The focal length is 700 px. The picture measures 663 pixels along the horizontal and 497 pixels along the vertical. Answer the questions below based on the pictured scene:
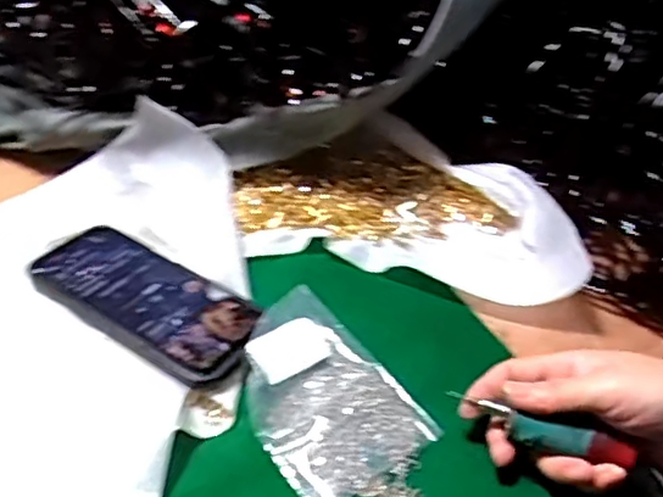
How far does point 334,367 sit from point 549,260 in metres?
0.20

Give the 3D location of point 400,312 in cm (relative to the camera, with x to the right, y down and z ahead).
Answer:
(4.8, 4.5, 50.3)

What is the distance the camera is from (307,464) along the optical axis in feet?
1.34

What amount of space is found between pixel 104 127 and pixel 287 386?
25.9 cm

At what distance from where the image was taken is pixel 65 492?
14.75 inches

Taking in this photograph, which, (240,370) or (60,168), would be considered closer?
(240,370)

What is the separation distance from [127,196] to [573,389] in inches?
13.34

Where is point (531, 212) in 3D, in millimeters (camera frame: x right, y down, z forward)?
(153, -28, 556)

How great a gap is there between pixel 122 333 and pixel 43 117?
0.734 ft

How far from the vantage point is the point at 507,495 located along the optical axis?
0.42 meters

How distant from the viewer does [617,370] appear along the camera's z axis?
1.310 ft

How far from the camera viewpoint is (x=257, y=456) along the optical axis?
16.21 inches

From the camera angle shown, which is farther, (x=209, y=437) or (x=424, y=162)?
(x=424, y=162)

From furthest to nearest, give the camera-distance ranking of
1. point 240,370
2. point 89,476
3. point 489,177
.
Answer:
1. point 489,177
2. point 240,370
3. point 89,476

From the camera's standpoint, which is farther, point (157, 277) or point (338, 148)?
point (338, 148)

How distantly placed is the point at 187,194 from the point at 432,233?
19.8 centimetres

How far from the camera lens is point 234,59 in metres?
0.59

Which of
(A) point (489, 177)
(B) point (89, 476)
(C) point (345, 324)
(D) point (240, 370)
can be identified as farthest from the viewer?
(A) point (489, 177)

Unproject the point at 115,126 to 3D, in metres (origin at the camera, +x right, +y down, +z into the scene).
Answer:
(-0.171, -0.097, 0.542)

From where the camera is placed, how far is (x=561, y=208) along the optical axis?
1.771 ft

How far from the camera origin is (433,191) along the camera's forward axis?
602mm

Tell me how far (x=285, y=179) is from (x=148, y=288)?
0.15 meters

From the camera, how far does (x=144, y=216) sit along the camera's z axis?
52.1 centimetres
